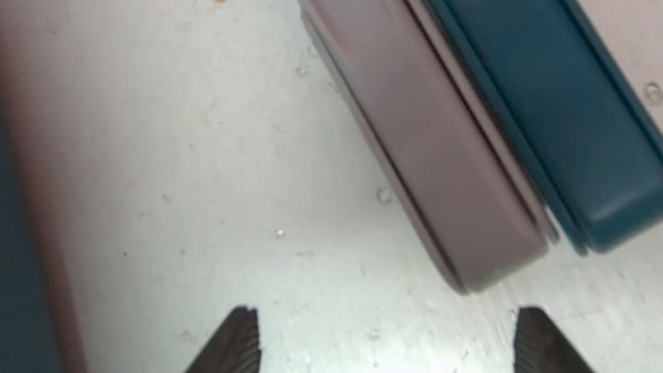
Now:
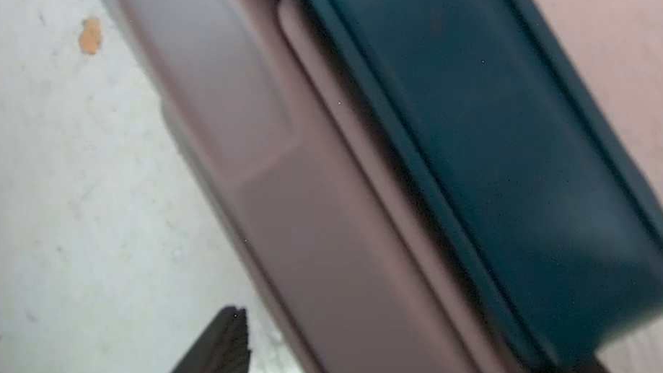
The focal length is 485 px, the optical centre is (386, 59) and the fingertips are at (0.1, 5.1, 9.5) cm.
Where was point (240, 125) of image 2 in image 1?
[357, 21]
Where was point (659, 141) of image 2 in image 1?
[636, 59]
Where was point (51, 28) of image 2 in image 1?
out of view
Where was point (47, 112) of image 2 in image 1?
[186, 44]
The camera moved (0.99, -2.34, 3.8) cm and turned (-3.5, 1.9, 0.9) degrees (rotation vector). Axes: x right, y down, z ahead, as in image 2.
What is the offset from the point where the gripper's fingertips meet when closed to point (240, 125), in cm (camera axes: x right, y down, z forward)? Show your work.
In image 1: (357, 21)
Lens distortion: small
With the camera's turn undone = (357, 21) rotated by (3.5, -1.9, -0.9) degrees = (340, -9)
Shift in y = -9 - 125 = -134 px
Pixels from centre = -9 - 59 = -68 px
Depth = (focal length * move down - pixels from centre * move ahead) / shift = (485 * (-2.34) - (-68) * 3.8) / (-134) = (-1134.9 - (-258.4)) / (-134) = -876.5 / (-134) = 6.5 cm
Right of the camera = (x - centre x) * depth / focal length = (240 - 386) * 6.5 / 485 = -2.0 cm
Down from the camera = (y - centre y) * depth / focal length = (125 - 59) * 6.5 / 485 = 0.9 cm
Offset = (right, down, depth) - fingertips = (-2.0, 0.9, 6.5) - (0.1, 5.1, 9.5) = (-2.1, -4.2, -3.0) cm
Would the fingertips close on that exact spot? no
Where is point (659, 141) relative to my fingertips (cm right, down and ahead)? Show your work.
In image 1: (636, 59)
Lens distortion: small
With the camera's turn undone = (636, 59) rotated by (3.5, -1.9, -0.9) degrees = (616, 26)
Shift in y = 26 - 141 = -115 px
Pixels from centre = 26 - 59 = -33 px
Depth = (focal length * move down - pixels from centre * move ahead) / shift = (485 * (-2.34) - (-33) * 3.8) / (-115) = (-1134.9 - (-125.4)) / (-115) = -1009.5 / (-115) = 8.8 cm
Right of the camera = (x - centre x) * depth / focal length = (659 - 386) * 8.8 / 485 = 5.0 cm
Down from the camera = (y - centre y) * depth / focal length = (141 - 59) * 8.8 / 485 = 1.5 cm
Offset = (right, down, depth) - fingertips = (5.0, 1.5, 8.8) - (0.1, 5.1, 9.5) = (4.9, -3.6, -0.7) cm
Would the fingertips close on that exact spot? no
